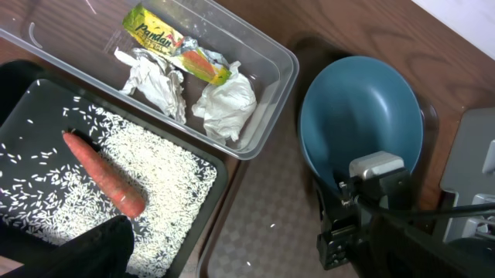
Sweeping your eyes across from the left edge, would the carrot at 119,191 be seen before or after the midpoint?
a. before
b. after
Answer: a
Suppose the image were accidentally flipped top-to-bottom. On which side of centre would the carrot then be, left or right?
a. right
b. left
Answer: b
Would the black tray at 21,73 be cut away before the middle if you cropped the photo bit by bit from its left side?
a. no
b. yes
Answer: b
